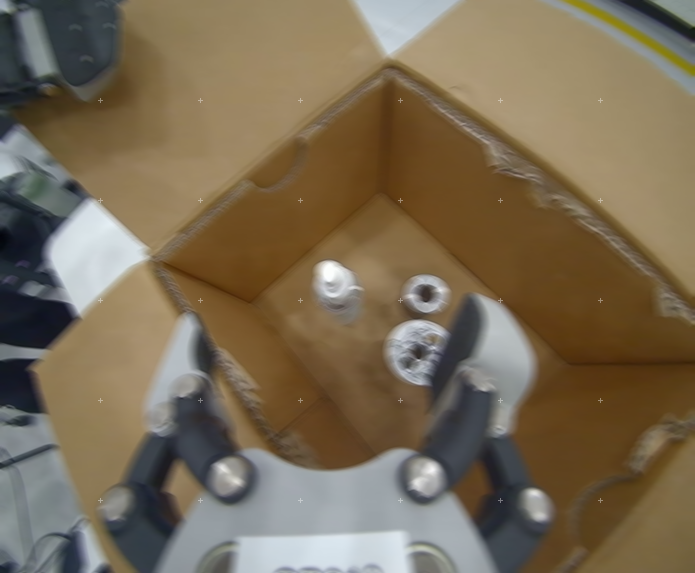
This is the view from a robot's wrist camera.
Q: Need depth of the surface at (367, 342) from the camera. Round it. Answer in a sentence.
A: The surface at (367, 342) appears at a camera distance of 12 inches.
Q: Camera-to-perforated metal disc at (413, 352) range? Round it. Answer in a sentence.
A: The perforated metal disc at (413, 352) lies at roughly 9 inches from the camera.
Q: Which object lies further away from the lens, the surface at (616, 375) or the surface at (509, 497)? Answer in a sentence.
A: Comparing how far the surface at (616, 375) and the surface at (509, 497) are from the camera, the farther is the surface at (616, 375).
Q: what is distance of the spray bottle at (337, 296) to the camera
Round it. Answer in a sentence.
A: Relative to the camera, the spray bottle at (337, 296) sits at a depth of 8 inches.
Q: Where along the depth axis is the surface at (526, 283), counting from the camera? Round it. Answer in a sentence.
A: Relative to the camera, the surface at (526, 283) sits at a depth of 9 inches.
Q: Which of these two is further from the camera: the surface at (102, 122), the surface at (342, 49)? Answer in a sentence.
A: Measured from the camera, the farther of the surface at (102, 122) and the surface at (342, 49) is the surface at (342, 49).
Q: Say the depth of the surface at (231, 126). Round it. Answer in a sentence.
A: In this image, the depth of the surface at (231, 126) is roughly 7 inches.
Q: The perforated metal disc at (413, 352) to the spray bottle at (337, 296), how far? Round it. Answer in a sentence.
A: The spray bottle at (337, 296) lies at a distance from the perforated metal disc at (413, 352) of about 4 inches.
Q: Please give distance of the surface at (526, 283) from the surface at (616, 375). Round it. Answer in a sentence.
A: Between the surface at (526, 283) and the surface at (616, 375), the distance is 4 inches.
